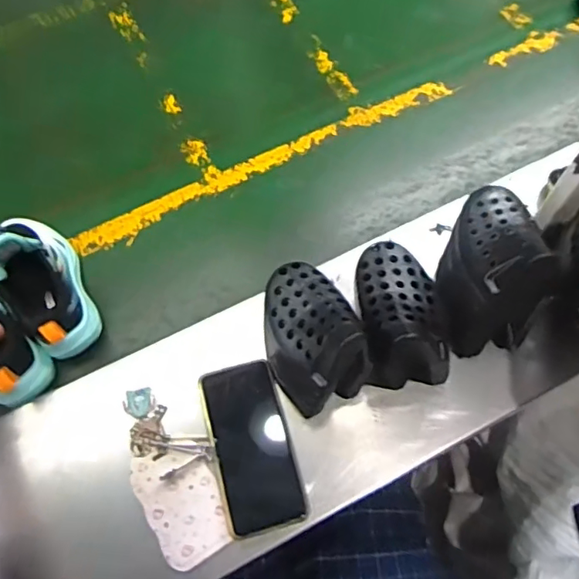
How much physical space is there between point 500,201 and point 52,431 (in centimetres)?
50.3

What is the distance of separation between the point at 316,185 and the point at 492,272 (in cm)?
27.3

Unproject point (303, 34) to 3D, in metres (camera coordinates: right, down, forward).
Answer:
(0.022, -0.387, 0.808)

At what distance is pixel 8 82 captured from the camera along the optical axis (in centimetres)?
76.7

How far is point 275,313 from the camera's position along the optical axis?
50.2 centimetres

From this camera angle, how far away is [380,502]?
60.0 centimetres

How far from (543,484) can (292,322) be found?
438mm

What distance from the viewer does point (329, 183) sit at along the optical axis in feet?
2.228

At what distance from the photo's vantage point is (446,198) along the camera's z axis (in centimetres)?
66.4

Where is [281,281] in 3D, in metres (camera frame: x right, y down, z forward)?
(-0.008, -0.008, 0.509)

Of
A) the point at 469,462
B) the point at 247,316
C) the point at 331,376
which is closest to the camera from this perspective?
the point at 331,376

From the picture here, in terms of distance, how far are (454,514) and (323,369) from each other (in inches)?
20.34

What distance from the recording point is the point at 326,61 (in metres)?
0.772

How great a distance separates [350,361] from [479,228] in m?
0.183

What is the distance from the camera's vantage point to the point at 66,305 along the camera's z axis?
1.825 feet

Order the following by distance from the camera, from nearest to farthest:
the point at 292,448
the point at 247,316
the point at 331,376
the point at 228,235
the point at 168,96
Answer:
the point at 331,376 < the point at 292,448 < the point at 247,316 < the point at 228,235 < the point at 168,96

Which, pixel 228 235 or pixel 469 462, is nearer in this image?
pixel 228 235

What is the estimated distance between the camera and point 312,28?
81.0 centimetres

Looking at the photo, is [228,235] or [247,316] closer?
[247,316]

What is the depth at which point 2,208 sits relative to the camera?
68.5cm

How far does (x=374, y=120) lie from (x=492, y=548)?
0.639 meters

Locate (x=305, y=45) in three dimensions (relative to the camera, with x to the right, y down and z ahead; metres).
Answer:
(0.024, -0.365, 0.797)

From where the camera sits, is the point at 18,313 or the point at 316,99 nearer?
the point at 18,313
